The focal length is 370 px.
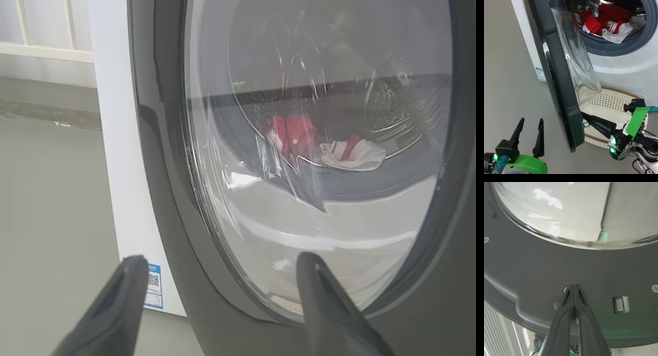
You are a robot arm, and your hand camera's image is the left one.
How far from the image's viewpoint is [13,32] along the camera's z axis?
4.950 feet

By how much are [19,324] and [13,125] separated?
109.3cm

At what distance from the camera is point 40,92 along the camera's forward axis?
1582 millimetres

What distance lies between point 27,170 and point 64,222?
0.35 m

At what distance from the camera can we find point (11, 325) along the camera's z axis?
650 mm

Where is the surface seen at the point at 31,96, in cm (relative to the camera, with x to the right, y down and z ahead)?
(-84.5, -33.3, 155.2)

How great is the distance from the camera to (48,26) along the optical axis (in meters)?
1.46

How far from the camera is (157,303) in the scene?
0.66 meters

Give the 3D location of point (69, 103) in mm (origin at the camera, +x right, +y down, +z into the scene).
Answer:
(-667, -294, 1512)

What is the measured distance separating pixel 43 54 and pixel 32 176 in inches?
24.43

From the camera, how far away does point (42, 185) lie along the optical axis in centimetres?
111.1

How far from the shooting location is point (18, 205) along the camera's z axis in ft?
3.30

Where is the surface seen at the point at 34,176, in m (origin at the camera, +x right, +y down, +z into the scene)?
(-0.635, -0.004, 1.149)

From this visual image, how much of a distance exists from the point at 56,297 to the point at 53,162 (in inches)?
25.91

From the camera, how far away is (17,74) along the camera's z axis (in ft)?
5.42

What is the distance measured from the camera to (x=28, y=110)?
59.95 inches
